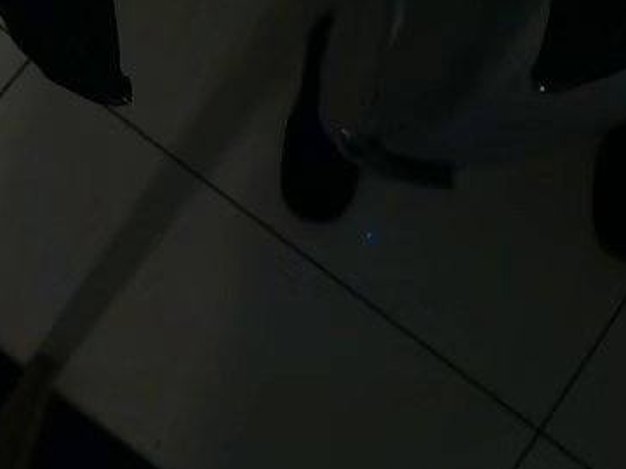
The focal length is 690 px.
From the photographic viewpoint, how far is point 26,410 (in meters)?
0.51

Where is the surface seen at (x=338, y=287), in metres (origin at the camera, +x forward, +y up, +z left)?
(0.646, -0.048, -0.022)

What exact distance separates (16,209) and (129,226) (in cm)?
10.8

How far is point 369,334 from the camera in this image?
647mm

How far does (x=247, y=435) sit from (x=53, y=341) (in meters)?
0.20

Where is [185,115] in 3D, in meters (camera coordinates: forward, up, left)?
(0.642, 0.113, 0.121)

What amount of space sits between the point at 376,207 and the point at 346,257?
2.15 inches

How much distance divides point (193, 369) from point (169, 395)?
32 mm

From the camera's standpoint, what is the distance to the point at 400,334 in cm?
64.9

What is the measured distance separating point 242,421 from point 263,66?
12.94 inches

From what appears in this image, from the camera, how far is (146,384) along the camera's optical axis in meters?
0.63

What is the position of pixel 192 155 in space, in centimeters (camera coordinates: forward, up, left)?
(64.1, 7.4, 11.4)

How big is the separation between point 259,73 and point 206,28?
0.07 meters

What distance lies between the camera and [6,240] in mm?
628

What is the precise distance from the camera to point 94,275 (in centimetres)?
63.2

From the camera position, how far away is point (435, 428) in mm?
649

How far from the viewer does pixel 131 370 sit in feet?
2.07

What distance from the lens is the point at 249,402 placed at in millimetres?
639
